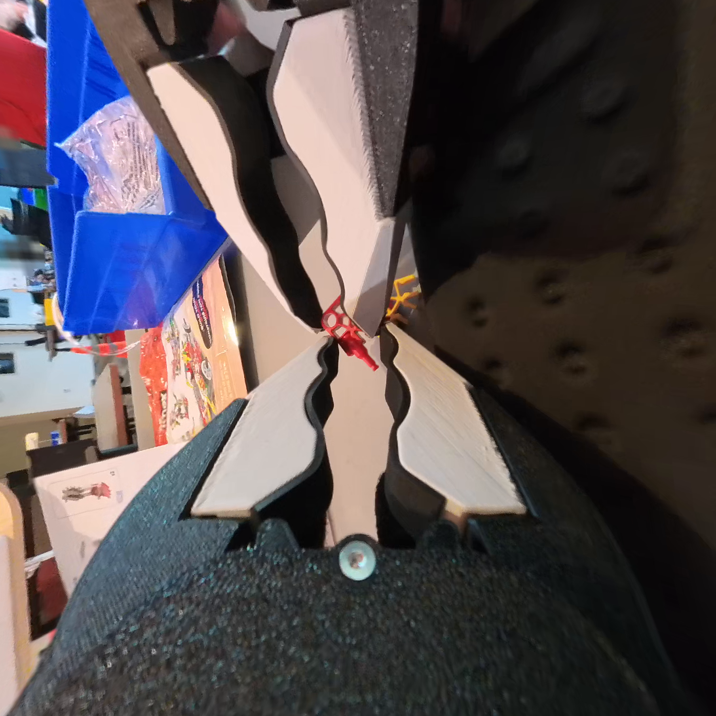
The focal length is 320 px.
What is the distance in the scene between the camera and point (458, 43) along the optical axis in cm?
11.4

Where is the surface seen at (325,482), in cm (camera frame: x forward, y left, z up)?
(7.3, 0.7, -2.9)

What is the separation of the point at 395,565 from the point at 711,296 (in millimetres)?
92

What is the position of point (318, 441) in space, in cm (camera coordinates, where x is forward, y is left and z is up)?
(7.7, 0.9, -2.0)

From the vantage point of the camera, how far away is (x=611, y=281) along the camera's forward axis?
86 mm

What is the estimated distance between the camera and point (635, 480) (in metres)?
0.084

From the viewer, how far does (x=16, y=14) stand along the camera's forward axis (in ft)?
5.859

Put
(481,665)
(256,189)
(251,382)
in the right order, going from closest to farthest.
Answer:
(481,665), (256,189), (251,382)

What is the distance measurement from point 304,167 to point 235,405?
6.8 cm

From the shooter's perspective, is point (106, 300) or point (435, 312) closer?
point (435, 312)

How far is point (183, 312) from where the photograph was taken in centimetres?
34.8

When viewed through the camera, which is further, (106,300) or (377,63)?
(106,300)

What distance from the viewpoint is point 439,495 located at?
65mm

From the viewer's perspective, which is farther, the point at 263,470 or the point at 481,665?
the point at 263,470

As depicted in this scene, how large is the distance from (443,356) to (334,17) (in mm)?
99

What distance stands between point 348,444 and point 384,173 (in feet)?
0.498

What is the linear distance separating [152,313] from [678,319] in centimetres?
48.0

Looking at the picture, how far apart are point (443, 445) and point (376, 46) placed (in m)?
0.084

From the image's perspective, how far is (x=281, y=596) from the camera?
0.156 ft

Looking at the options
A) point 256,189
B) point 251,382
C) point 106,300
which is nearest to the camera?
point 256,189

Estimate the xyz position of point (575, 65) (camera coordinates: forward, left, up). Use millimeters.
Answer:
(89, -62, 83)

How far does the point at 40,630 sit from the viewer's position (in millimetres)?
943

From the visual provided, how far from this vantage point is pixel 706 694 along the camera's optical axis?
7.6cm
